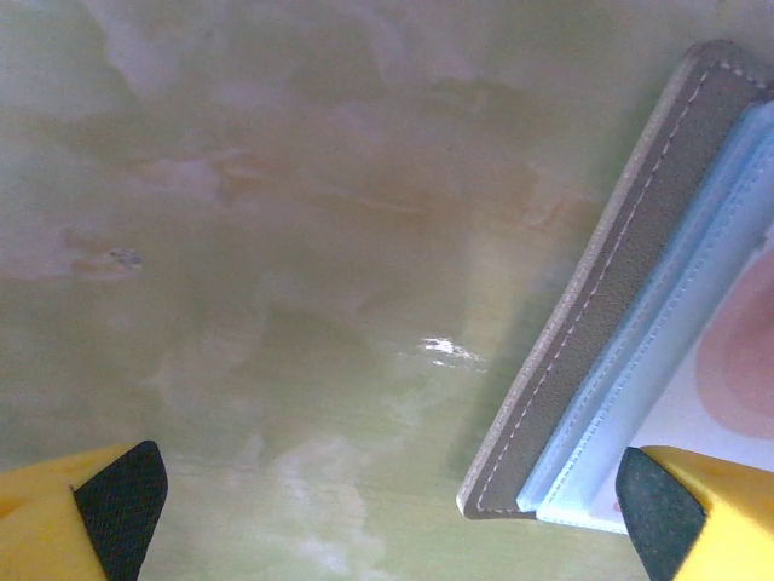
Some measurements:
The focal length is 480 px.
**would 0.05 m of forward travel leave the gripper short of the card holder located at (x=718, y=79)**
Nope.

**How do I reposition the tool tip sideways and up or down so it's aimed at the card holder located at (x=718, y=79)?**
Right 0.055 m, up 0.065 m.

